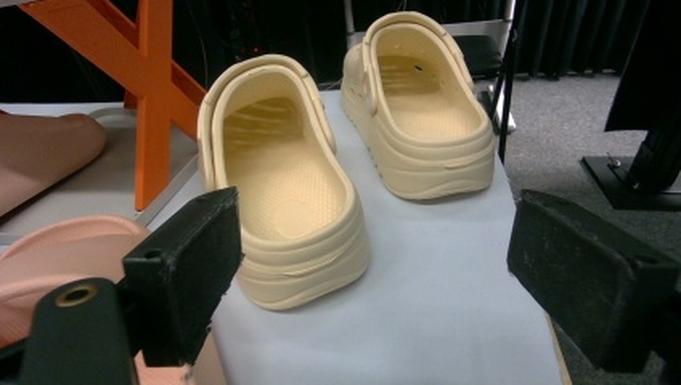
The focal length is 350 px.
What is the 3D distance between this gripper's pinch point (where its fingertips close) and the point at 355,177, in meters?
0.197

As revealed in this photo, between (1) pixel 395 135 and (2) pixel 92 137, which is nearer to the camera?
(1) pixel 395 135

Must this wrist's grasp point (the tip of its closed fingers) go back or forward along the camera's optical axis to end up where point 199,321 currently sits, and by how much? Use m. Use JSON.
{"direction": "back", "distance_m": 0.040}

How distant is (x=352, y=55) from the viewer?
392mm

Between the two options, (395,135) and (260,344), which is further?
(395,135)

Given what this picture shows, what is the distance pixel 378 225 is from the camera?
254mm

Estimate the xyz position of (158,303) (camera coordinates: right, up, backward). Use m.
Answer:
(-0.033, -0.020, -0.063)

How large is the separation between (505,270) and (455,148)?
84mm

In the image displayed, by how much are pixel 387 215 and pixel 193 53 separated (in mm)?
1523

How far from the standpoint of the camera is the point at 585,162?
1289mm

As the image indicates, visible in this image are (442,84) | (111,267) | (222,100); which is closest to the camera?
(111,267)

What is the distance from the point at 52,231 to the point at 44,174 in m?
0.161

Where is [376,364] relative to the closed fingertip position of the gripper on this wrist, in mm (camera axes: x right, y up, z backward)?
(10, -80, -61)

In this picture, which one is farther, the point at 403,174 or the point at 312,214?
the point at 403,174

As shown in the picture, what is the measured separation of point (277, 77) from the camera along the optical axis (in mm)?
263

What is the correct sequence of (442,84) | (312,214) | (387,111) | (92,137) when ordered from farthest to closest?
(92,137), (442,84), (387,111), (312,214)

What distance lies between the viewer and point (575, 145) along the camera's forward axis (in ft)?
4.623

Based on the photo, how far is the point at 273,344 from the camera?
189 mm

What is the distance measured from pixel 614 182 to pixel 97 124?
1442mm

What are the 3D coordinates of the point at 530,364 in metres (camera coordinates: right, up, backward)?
(0.091, -0.082, -0.164)

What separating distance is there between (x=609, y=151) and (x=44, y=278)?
169.5 cm

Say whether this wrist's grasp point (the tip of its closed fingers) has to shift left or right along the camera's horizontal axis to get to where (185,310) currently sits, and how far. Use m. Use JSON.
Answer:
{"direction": "left", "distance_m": 0.039}

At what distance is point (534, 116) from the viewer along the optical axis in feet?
5.379

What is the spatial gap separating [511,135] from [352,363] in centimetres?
157.8

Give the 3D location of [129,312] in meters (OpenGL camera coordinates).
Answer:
(-0.038, -0.021, -0.062)

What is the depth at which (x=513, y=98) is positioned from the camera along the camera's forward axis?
5.915 ft

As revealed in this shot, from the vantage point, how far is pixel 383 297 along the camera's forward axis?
8.05 inches
